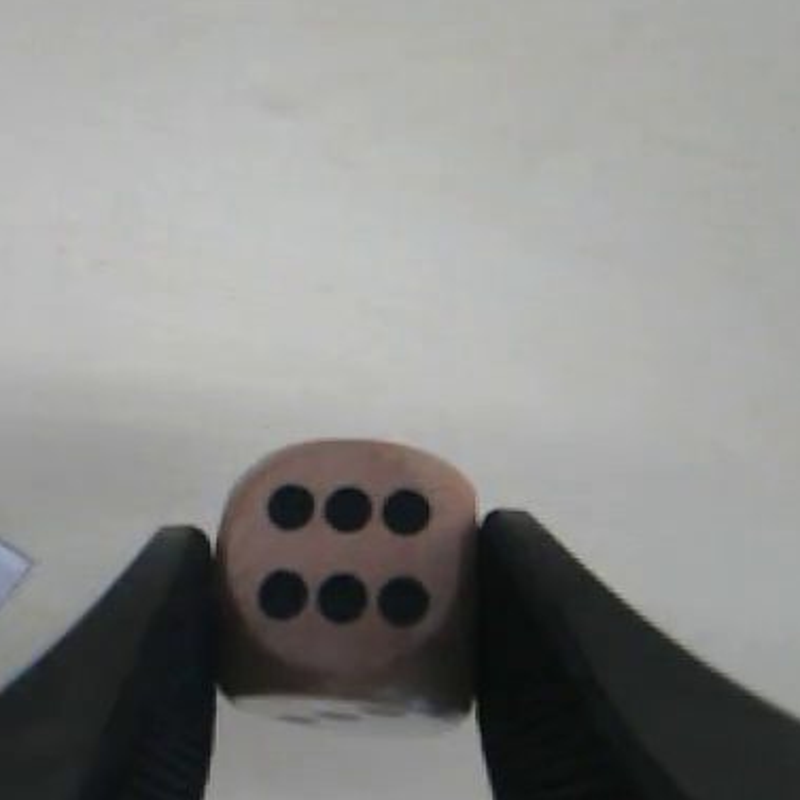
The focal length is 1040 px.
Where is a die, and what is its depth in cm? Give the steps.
Pixel: (349, 537)
Edge pixels: (218, 580), (475, 587)
Apparent span = √((475 − 218)² + (587 − 580)²) = 257 px
Actual span ≈ 2.7 cm
Depth = focal length × actual span ÷ apparent span = 1040 × 2.7 ÷ 257 = 10.9 cm
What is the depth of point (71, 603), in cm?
25.5
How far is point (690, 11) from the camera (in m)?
0.286
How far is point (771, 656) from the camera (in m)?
0.291
